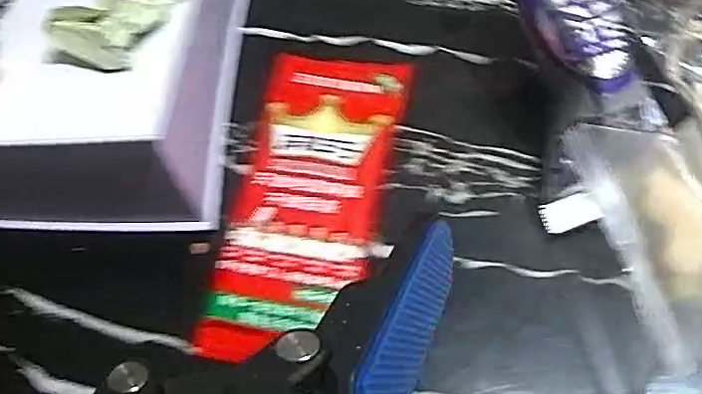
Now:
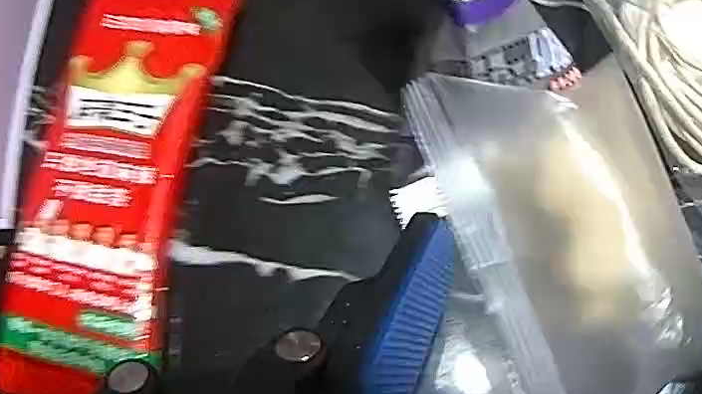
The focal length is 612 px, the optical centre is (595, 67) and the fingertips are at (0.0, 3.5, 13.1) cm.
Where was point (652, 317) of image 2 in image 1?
out of view
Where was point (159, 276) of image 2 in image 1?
[365, 262]
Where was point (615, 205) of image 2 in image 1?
out of view
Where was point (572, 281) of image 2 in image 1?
[675, 256]
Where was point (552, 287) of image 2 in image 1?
[662, 260]
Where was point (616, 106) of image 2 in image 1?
[701, 150]
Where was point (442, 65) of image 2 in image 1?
[585, 119]
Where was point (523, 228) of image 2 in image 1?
[644, 222]
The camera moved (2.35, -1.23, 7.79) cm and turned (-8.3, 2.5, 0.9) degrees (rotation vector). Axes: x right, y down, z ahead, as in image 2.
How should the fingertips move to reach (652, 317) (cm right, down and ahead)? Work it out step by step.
Match in image 1: out of view, so can't triangulate
Depth by eye: about 12.1 cm
Right of the camera: about 1.2 cm
Down from the camera: about 5.3 cm
Offset = (right, down, depth) - fingertips = (1.2, 5.3, 12.1) - (0.0, 3.5, 13.1) = (1.2, 1.8, -1.0) cm
If I closed now, would that point be between the fingertips? maybe
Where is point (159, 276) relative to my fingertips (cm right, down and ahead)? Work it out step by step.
Match in image 1: (365, 262)
Lens distortion: too large to triangulate
Depth by eye: about 12.1 cm
Right of the camera: about -11.2 cm
Down from the camera: about 5.4 cm
Offset = (right, down, depth) - fingertips = (-11.2, 5.4, 12.1) - (0.0, 3.5, 13.1) = (-11.2, 1.9, -1.0) cm
If I closed now, would that point be between the fingertips? no
